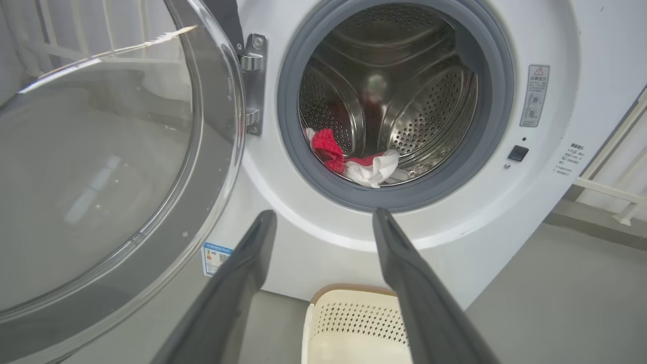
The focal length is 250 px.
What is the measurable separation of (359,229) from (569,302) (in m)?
0.833

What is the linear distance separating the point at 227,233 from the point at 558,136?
55.5 cm

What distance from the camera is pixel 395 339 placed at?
519 millimetres

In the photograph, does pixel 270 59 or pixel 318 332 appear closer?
pixel 270 59

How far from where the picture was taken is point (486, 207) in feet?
1.274

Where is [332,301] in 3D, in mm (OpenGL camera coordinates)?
(19, -247, -480)

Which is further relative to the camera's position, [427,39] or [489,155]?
[427,39]

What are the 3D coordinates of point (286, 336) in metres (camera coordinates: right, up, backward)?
(-0.075, -0.334, -0.502)

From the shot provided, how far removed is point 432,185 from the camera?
398 millimetres

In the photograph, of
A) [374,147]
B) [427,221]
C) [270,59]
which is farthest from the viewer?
[374,147]

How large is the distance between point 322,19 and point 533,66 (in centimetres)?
26.9

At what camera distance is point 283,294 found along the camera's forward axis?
1.829ft

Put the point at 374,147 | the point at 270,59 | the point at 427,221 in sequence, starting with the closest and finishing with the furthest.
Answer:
1. the point at 270,59
2. the point at 427,221
3. the point at 374,147

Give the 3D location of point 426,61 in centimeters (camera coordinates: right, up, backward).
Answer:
(24.4, 27.3, -56.7)

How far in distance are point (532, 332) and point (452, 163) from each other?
60.1cm

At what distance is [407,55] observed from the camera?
1.864 ft

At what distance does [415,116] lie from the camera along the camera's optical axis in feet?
2.091

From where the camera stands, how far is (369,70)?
0.600m

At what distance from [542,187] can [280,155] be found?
0.397m

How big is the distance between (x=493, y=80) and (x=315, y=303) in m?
0.437

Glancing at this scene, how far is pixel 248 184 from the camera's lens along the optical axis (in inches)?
16.13

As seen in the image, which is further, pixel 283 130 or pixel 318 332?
pixel 318 332

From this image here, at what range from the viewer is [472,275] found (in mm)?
446
